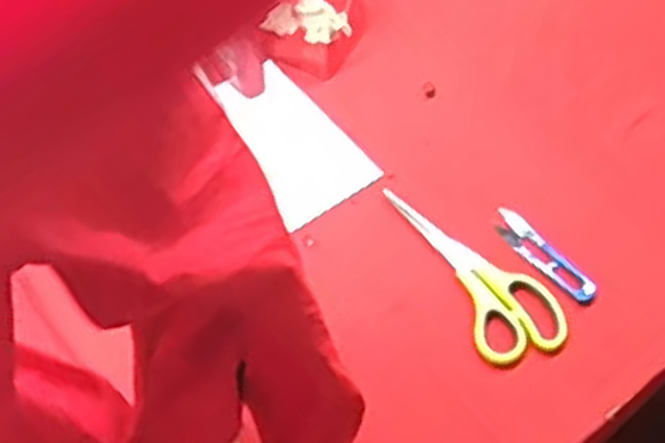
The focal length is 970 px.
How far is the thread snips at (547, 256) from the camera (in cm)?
78.2
